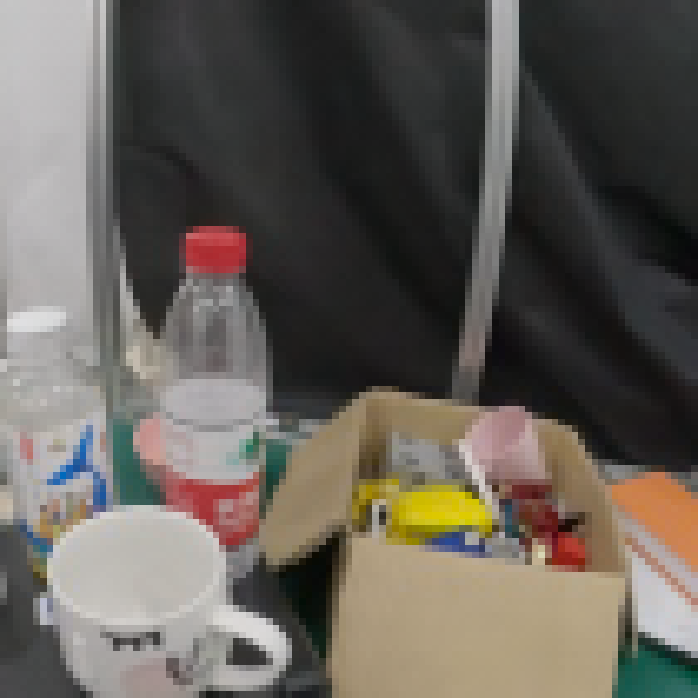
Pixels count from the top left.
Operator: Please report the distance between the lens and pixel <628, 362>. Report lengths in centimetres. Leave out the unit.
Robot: 72.6
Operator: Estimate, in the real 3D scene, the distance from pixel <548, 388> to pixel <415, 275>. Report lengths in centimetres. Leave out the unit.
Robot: 23.4
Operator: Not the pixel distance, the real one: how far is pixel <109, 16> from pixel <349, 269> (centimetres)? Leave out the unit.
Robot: 45.8
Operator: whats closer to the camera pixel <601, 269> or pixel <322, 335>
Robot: pixel <601, 269>
